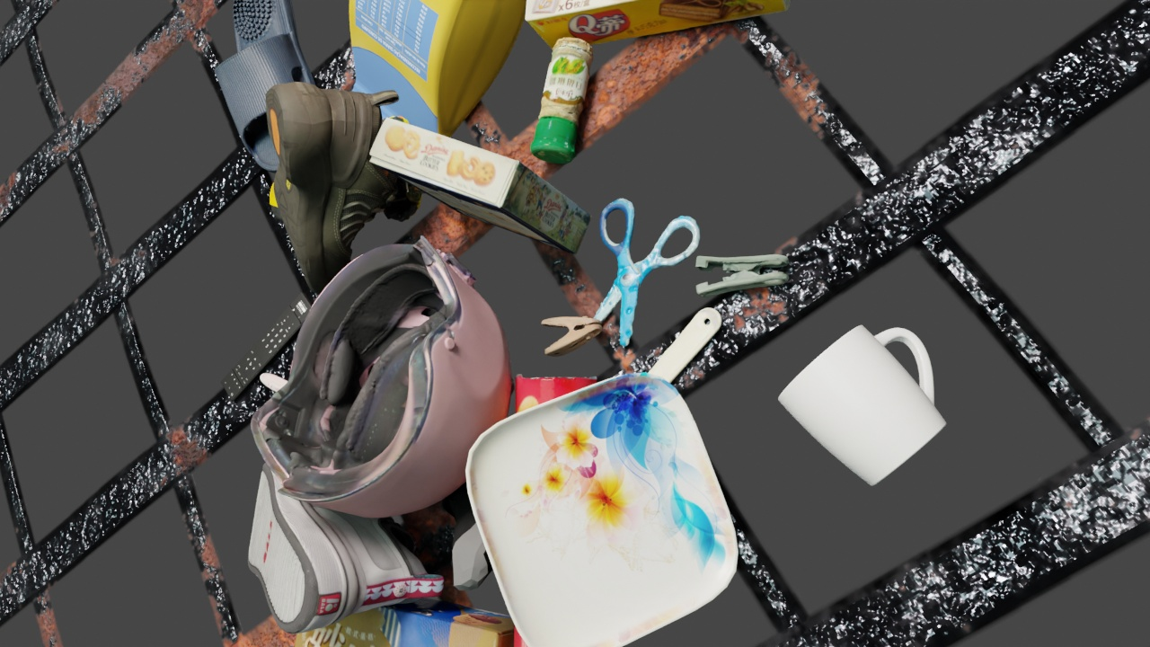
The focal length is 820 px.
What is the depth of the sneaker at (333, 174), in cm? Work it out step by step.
Opposite edges: (316, 85), (316, 294)
True size across the line of sight ≈ 20.0 cm
Size in the image = 294 - 85 = 209 px
Distance from the camera = focal length * true size / size in the image = 820 * 20.0 / 209 = 78.5 cm
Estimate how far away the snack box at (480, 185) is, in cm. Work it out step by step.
Opposite edges: (371, 146), (589, 222)
True size across the line of sight ≈ 20.1 cm
Size in the image = sqrt((589 - 371)^2 + (222 - 146)^2) = 231 px
Distance from the camera = focal length * true size / size in the image = 820 * 20.1 / 231 = 71.4 cm
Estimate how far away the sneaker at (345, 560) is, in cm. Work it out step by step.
Opposite edges: (254, 508), (438, 597)
True size across the line of sight ≈ 18.4 cm
Size in the image = sqrt((438 - 254)^2 + (597 - 508)^2) = 204 px
Distance from the camera = focal length * true size / size in the image = 820 * 18.4 / 204 = 74.0 cm
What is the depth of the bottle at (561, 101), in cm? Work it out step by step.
Opposite edges: (577, 38), (550, 163)
True size across the line of sight ≈ 11.9 cm
Size in the image = sqrt((577 - 550)^2 + (163 - 38)^2) = 128 px
Distance from the camera = focal length * true size / size in the image = 820 * 11.9 / 128 = 76.2 cm
